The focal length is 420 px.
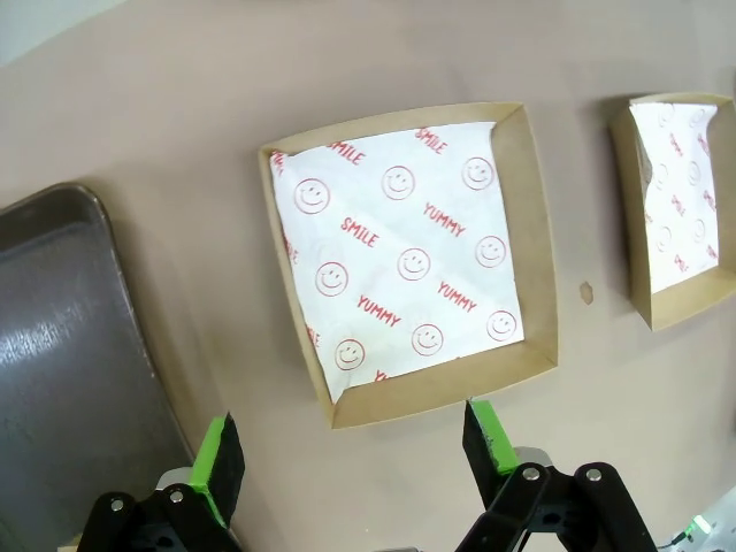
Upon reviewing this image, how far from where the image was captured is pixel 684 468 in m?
0.305

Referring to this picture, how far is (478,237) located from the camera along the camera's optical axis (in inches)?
8.78

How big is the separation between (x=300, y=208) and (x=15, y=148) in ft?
0.619

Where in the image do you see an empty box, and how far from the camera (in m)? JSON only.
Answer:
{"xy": [414, 277], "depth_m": 0.224}

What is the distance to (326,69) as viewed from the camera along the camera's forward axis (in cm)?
20.0

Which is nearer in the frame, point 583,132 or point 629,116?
point 629,116

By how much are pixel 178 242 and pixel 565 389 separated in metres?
0.260

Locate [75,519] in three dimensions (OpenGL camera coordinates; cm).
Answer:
(-22.1, -18.2, -23.1)

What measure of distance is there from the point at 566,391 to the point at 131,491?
1.006ft

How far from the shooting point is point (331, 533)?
25.7 cm

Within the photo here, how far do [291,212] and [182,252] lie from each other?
2.53 inches

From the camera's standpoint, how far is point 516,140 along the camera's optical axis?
0.645 ft

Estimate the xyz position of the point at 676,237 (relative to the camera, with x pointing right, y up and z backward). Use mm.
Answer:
(232, 34, -243)

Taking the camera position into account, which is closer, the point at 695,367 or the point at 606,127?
the point at 606,127

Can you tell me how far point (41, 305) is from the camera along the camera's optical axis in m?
0.201

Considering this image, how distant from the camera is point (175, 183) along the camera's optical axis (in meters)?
0.202

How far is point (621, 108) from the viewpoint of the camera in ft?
0.727
